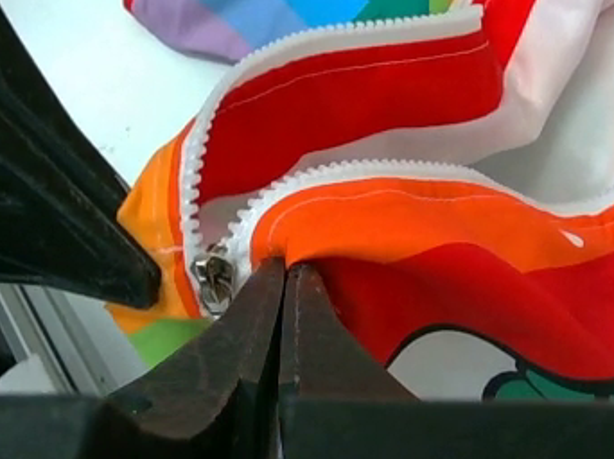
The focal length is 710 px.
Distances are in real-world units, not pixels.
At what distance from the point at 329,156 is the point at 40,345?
255 mm

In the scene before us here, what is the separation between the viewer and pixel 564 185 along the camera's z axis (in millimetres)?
291

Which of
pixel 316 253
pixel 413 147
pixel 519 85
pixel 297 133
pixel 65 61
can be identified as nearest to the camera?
pixel 316 253

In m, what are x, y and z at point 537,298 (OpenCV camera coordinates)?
(0.060, 0.018, 0.183)

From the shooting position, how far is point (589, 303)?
8.53 inches

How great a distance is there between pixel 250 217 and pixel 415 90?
3.39 inches

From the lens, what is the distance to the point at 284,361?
0.094 m

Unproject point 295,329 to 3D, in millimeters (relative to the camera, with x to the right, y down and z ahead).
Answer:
(-2, 14, 104)

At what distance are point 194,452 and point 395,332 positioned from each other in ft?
0.420

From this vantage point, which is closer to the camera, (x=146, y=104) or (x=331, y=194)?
(x=331, y=194)

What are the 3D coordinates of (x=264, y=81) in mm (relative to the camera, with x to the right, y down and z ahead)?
(-11, -39, 185)

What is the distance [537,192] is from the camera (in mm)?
295

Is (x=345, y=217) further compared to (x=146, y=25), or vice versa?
(x=146, y=25)

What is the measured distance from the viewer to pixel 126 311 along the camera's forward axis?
18.1 centimetres

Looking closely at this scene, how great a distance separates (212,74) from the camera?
1.340 ft

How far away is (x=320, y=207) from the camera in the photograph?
156 millimetres

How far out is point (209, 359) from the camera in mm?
91

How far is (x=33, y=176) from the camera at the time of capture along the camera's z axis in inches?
6.26

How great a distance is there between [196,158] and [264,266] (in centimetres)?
4.3

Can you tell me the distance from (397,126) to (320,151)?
0.031 metres

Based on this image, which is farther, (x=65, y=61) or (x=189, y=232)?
(x=65, y=61)

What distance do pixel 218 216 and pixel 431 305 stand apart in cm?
5.7

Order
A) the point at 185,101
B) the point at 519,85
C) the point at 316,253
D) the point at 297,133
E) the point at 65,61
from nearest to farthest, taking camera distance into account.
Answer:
the point at 316,253 < the point at 297,133 < the point at 519,85 < the point at 185,101 < the point at 65,61
